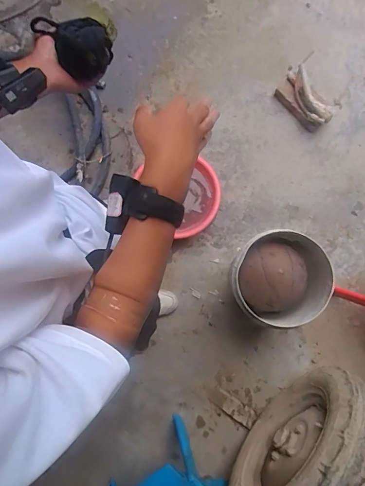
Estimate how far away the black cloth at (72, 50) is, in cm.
56.2
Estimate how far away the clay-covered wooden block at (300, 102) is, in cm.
144.1
